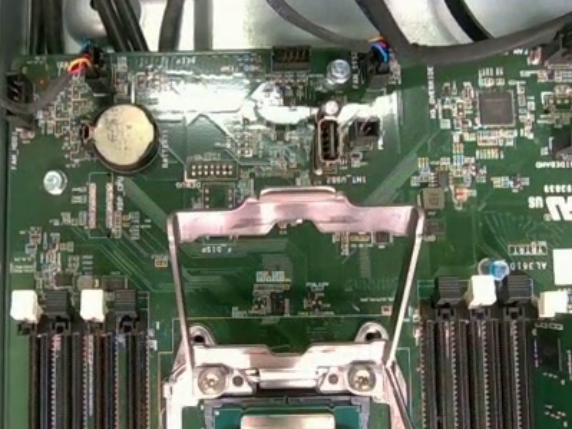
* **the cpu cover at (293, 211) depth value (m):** 0.13
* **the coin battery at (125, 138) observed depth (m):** 0.18
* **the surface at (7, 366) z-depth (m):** 0.17
